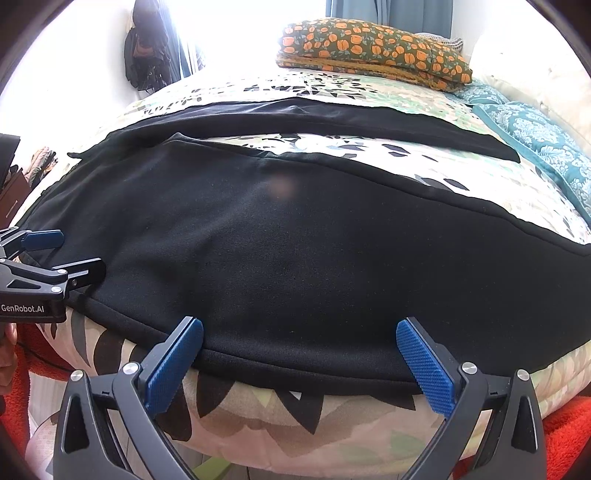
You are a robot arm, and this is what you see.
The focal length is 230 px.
- point (262, 428) camera depth: 3.2 inches.
- point (202, 229) camera depth: 5.4 inches.
- point (145, 260) camera depth: 4.8 inches.
- point (142, 119) camera depth: 16.8 inches.
- point (460, 90) camera depth: 25.4 inches.
- point (120, 311) camera depth: 4.0 inches.
- point (338, 381) camera distance: 3.5 inches.
